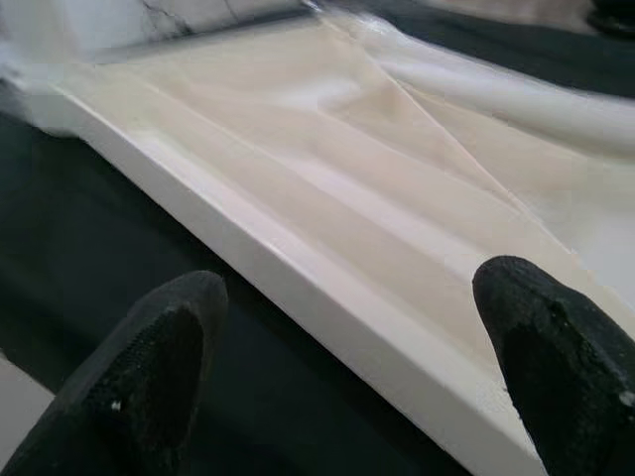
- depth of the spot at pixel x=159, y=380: 3 inches
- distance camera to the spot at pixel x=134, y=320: 3 inches
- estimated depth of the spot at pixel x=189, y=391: 3 inches
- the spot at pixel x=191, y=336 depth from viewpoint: 3 inches
